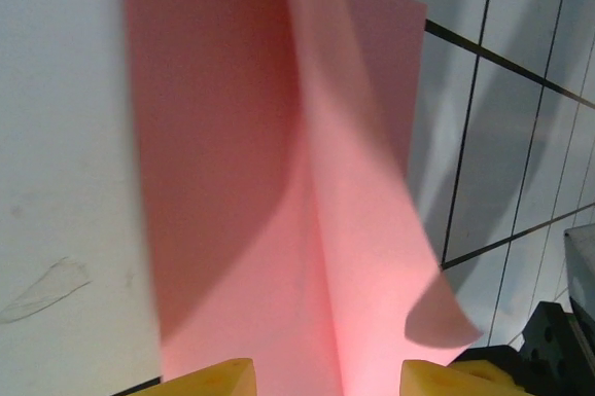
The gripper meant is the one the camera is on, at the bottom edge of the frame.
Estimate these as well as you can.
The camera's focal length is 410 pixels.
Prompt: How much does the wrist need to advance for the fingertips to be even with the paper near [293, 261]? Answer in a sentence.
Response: Depth-wise, along the approach, the paper near [293, 261] lies in front of the fingers by 36 mm.

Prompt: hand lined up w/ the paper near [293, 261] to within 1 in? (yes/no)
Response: yes

